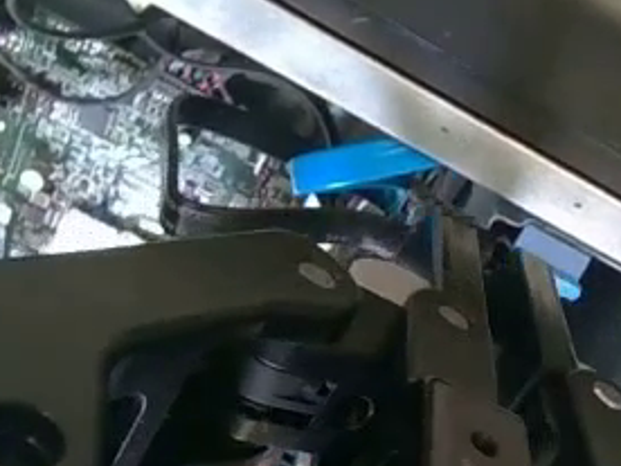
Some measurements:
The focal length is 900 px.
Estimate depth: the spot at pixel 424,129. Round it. About 16 centimeters.
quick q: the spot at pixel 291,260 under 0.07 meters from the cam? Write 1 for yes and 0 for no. 0
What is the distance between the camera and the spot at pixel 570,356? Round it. About 14 centimeters.
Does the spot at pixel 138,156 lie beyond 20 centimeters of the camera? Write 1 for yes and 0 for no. 1
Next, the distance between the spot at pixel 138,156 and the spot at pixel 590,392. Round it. About 26 centimeters.
